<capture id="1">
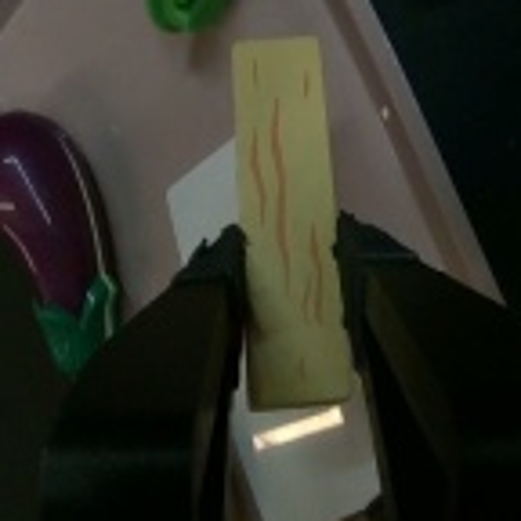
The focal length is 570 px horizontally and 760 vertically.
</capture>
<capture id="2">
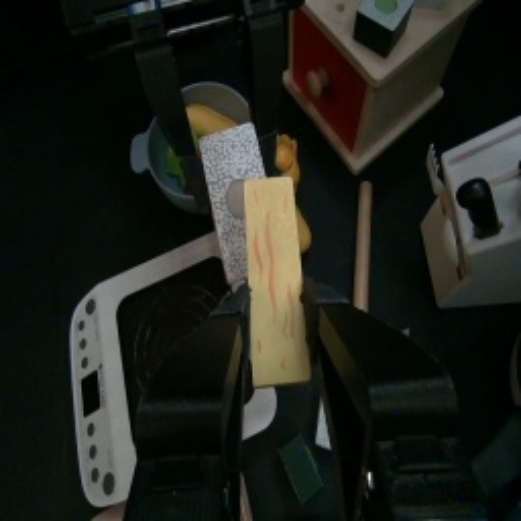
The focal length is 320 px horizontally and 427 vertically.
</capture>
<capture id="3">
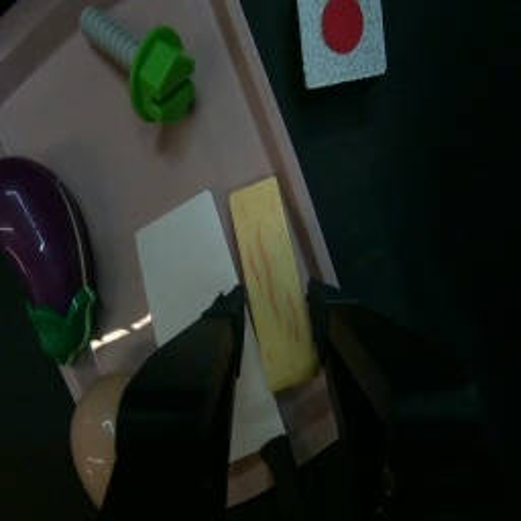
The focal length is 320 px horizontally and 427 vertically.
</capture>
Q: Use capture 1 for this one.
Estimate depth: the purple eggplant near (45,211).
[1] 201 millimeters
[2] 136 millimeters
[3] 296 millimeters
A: [1]
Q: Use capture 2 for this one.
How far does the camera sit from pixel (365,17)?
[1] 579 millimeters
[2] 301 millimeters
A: [2]
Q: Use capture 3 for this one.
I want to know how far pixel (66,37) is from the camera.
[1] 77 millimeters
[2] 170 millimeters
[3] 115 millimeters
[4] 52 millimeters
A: [2]
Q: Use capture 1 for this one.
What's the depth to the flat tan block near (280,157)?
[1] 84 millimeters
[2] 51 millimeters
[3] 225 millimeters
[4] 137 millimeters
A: [4]
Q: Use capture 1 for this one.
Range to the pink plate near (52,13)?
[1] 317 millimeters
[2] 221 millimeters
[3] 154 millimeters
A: [2]
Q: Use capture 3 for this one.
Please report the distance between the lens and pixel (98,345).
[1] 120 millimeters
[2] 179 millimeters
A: [2]
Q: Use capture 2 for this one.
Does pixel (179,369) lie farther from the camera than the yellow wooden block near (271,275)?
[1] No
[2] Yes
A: [1]
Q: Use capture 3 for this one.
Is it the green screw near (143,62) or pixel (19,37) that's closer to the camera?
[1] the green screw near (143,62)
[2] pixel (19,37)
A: [1]
